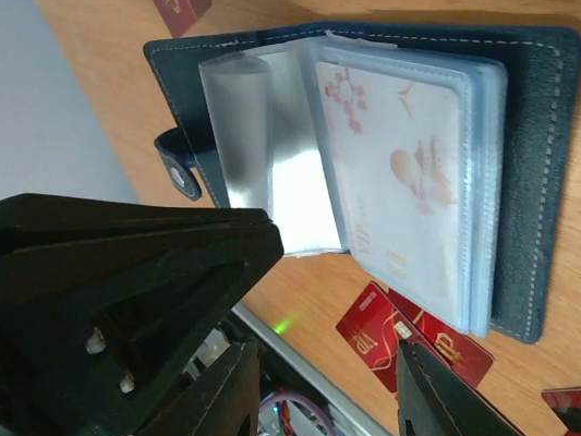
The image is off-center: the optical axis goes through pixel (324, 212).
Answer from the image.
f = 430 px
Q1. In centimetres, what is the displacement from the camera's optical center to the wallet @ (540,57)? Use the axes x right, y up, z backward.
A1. (4.7, 3.4, -9.3)

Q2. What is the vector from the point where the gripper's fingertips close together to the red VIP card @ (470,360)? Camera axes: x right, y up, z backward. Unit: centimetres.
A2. (6.1, -2.9, -8.6)

